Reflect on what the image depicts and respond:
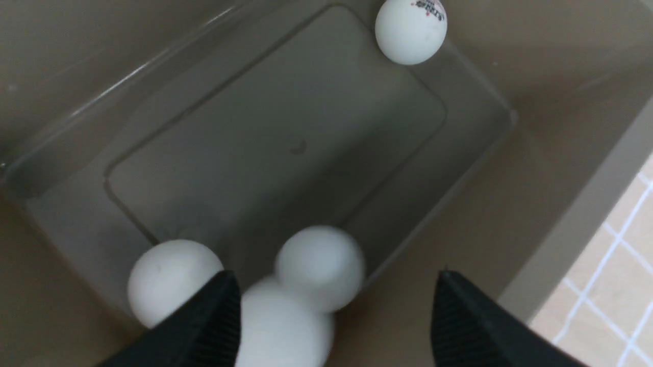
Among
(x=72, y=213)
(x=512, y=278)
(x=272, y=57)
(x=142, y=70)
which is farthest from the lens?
(x=272, y=57)

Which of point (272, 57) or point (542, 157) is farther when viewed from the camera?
point (272, 57)

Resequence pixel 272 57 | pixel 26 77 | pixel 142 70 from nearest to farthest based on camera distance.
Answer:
pixel 26 77
pixel 142 70
pixel 272 57

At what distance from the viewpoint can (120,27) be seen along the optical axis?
0.696 ft

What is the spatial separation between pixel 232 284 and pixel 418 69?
223 mm

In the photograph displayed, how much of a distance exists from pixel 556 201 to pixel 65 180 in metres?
0.227

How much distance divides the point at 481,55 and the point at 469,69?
0.040ft

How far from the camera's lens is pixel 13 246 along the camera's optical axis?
185 millimetres

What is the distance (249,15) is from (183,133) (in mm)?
84

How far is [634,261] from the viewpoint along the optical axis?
293 millimetres

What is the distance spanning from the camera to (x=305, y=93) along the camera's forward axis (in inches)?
10.57

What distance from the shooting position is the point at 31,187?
221 millimetres

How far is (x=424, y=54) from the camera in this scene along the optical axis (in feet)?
0.871

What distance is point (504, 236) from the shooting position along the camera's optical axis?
0.662 ft

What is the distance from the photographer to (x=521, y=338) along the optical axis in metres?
0.084

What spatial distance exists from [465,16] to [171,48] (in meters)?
0.170

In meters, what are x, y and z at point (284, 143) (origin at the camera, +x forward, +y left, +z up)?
(0.257, 0.025, 0.026)

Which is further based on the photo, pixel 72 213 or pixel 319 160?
pixel 319 160

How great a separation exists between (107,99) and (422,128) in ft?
0.577

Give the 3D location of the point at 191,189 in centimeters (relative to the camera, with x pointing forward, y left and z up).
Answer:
(23.9, 7.1, 0.0)

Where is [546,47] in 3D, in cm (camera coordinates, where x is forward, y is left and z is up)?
(25.5, -12.0, 7.8)

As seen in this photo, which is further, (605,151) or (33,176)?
(33,176)

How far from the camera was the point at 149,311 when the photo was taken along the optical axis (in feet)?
0.623
